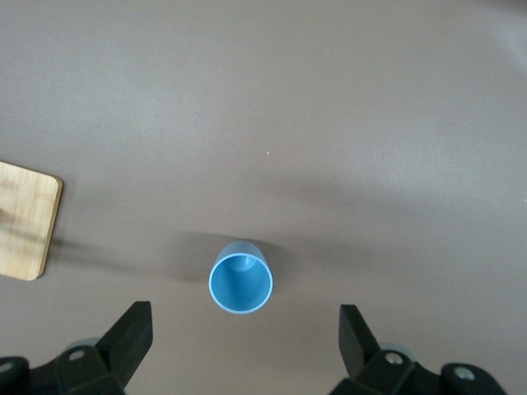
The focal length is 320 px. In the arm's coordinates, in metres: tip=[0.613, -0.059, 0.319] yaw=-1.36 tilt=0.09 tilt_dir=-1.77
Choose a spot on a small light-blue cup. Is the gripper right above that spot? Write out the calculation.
Small light-blue cup: at (240, 280)
Where the gripper would land: (241, 215)
Error right in the image ~ -0.004 m
Error up in the image ~ -0.095 m
Image right, in the arm's axes = (cos(yaw), sin(yaw)) = (cos(-1.36), sin(-1.36)) = (0.209, -0.978)
Image up, in the arm's axes = (-sin(yaw), cos(yaw)) = (0.978, 0.209)
Move = error right * image right + error up * image up = -0.004 * (0.209, -0.978) + (-0.095) * (0.978, 0.209) = (-0.094, -0.016) m
Target = tip + move = (0.613, -0.059) + (-0.094, -0.016) = (0.519, -0.075) m
Length of the move = sqrt((-0.094)**2 + (-0.016)**2) = 0.095 m
Lined up (within 0.02 m)? 0.095 >= 0.02, so no
